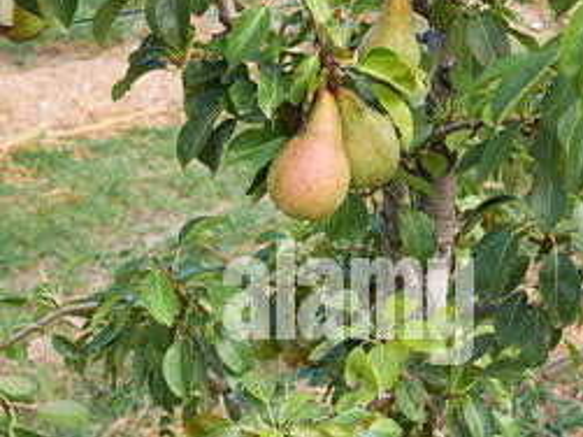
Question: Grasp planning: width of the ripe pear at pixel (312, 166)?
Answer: Around 6.2 cm across.

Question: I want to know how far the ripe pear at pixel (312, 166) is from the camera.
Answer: Depth: 111.5 cm.

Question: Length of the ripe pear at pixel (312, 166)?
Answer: Maybe 10.5 cm.

